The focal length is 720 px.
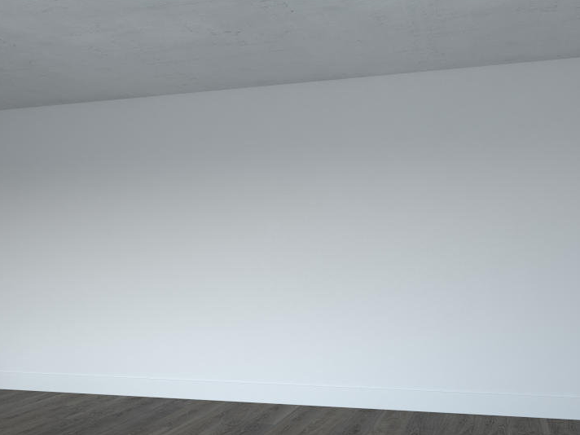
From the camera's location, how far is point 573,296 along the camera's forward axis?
6.52m

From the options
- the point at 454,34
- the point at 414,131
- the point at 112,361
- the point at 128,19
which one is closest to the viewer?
the point at 128,19

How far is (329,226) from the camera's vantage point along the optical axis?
7169 millimetres

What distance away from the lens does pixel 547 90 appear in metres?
6.66

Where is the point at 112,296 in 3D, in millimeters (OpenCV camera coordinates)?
(-1940, 866, 7810)

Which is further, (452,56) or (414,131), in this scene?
(414,131)

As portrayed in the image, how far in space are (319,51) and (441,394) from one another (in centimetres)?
333

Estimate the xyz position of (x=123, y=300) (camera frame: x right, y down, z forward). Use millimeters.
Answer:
(-1805, 896, 7766)

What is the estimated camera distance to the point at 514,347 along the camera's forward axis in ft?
21.8

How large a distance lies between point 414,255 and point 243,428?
227 cm

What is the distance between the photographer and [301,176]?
7.27m

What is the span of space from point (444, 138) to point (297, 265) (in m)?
1.89

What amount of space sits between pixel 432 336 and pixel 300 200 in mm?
1827

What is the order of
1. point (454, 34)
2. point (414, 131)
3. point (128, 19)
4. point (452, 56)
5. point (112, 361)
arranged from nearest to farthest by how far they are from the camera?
1. point (128, 19)
2. point (454, 34)
3. point (452, 56)
4. point (414, 131)
5. point (112, 361)

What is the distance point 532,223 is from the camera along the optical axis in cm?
665

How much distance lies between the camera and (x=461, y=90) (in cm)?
688

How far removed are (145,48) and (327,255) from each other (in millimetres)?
2655

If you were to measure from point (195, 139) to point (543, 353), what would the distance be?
4006 millimetres

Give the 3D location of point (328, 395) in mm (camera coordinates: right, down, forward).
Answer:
(376, 1738, 7077)

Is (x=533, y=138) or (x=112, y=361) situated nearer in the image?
(x=533, y=138)

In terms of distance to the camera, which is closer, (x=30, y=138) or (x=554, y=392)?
(x=554, y=392)

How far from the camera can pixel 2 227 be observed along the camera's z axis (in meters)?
8.25

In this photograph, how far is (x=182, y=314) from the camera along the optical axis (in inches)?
298
